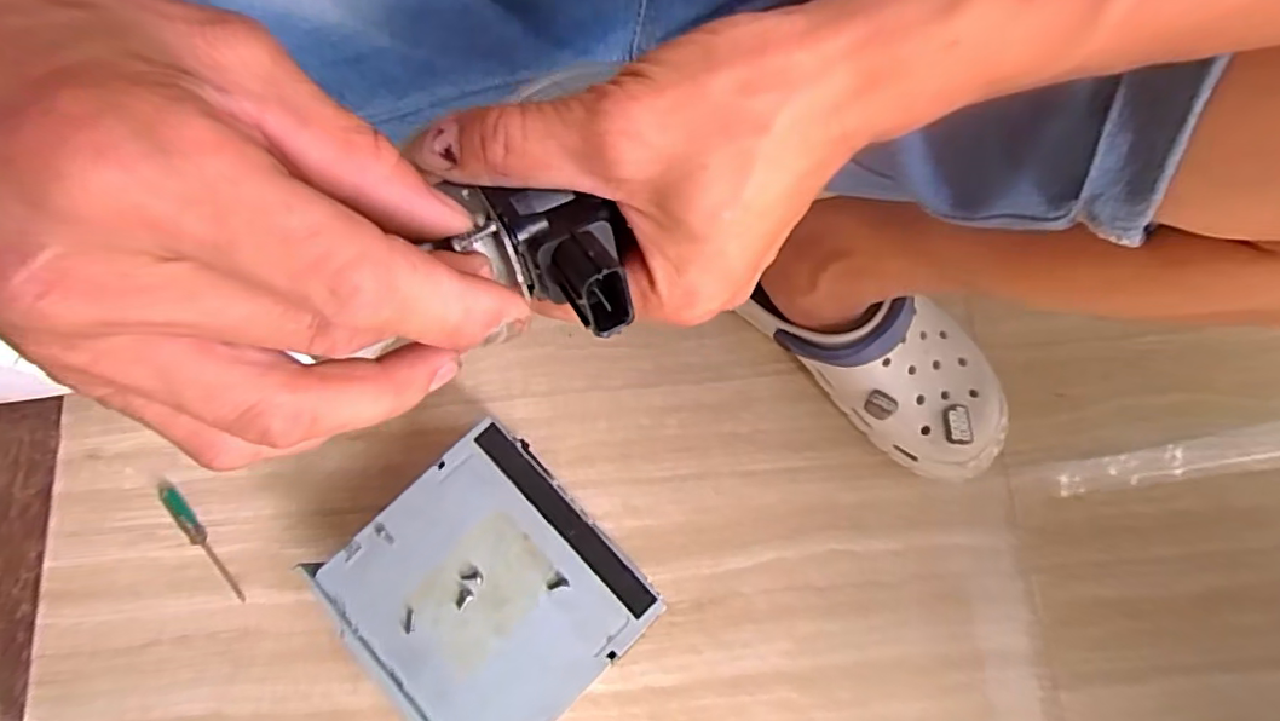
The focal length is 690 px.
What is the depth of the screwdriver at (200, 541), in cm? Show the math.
Edge pixels: (159, 481), (244, 601)
Actual span across the view: about 11.5 cm
Apparent span = sqrt((244 - 159)^2 + (601 - 481)^2) = 147 px
Distance = focal length * actual span / apparent span = 690 * 11.5 / 147 = 54.0 cm
